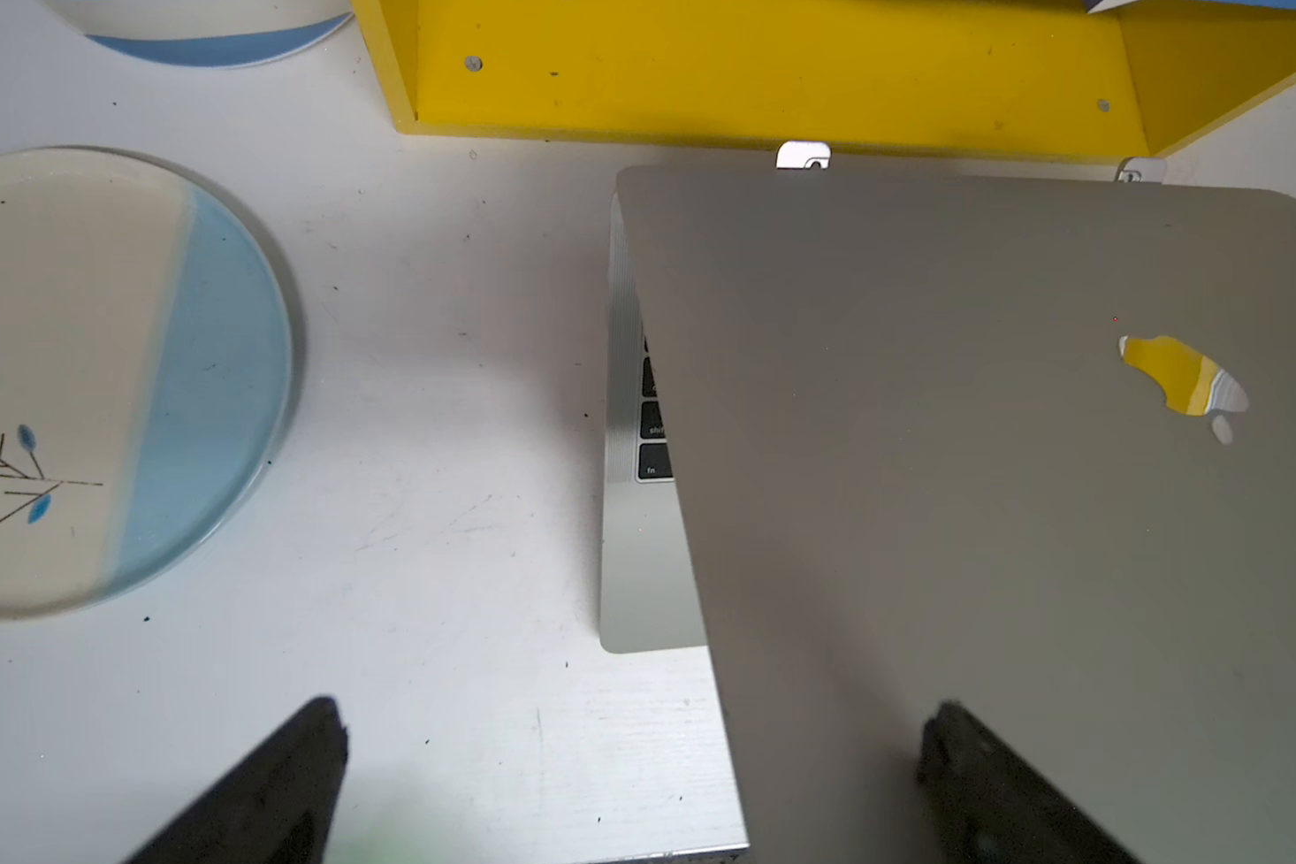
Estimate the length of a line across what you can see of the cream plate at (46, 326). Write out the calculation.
Actual size ~ 20.9 cm
Edge pixels: (46, 149), (46, 612)
Apparent size = 612 - 149 = 463 px
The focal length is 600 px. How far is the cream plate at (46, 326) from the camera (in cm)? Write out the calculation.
Distance = focal length * actual size / apparent size = 600 * 20.9 / 463 = 27.1 cm
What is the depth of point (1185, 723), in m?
0.11
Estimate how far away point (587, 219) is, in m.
0.35
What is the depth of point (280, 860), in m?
0.08
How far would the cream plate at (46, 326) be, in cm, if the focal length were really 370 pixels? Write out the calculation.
Distance = focal length * actual size / apparent size = 370 * 20.9 / 463 = 16.7 cm
